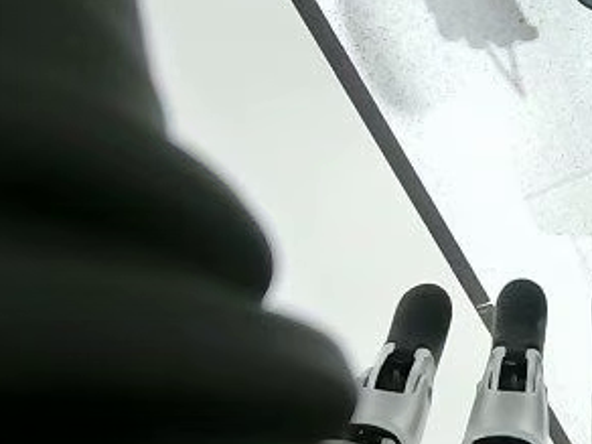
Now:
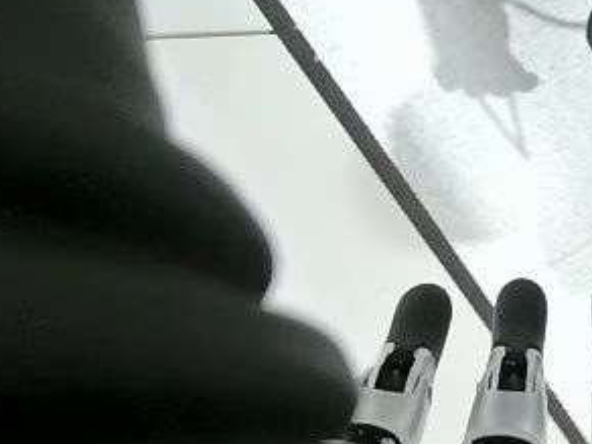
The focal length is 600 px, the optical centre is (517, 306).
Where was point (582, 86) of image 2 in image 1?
[560, 28]
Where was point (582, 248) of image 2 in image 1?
[546, 191]
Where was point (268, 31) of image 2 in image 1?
out of view
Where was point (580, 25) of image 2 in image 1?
out of view
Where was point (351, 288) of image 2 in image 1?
[315, 205]
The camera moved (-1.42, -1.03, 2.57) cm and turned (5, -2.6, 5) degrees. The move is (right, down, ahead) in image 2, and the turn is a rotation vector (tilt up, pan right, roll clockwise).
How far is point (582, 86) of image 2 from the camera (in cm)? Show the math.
Same point in image 1: (560, 28)
Lens distortion: small
Corrected for the turn = (560, 28) rotated by (-5, 2.6, -5) degrees = (564, 85)
Parallax in x = 564 − 582 = -18 px
Pixels from centre = 564 − 517 = 47 px
Depth = (focal length × move right − pixels from centre × move ahead) / parallax = (600 × (-1.42) − 47 × 2.57) / (-18) = (-852 − 120.79) / (-18) = -972.79 / (-18) = 54.0 cm
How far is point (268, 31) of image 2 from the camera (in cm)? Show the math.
Same point in image 1: out of view, so can't triangulate
Estimated depth ≈ 46.9 cm
